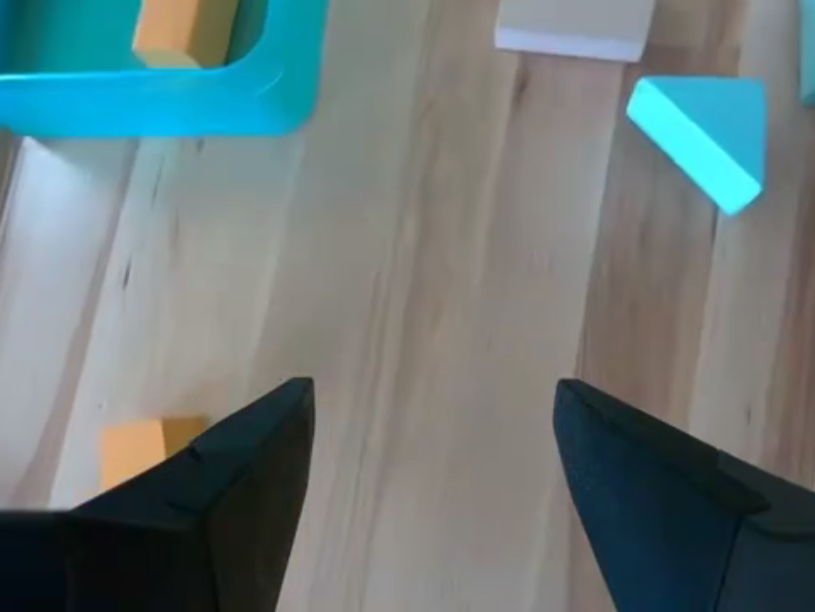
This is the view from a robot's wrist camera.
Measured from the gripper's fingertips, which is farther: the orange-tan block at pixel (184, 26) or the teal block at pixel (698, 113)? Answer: The orange-tan block
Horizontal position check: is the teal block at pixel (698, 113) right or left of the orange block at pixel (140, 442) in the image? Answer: Right
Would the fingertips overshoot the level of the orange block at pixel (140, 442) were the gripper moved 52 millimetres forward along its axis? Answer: No
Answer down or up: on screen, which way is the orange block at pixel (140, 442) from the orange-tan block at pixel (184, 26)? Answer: Down
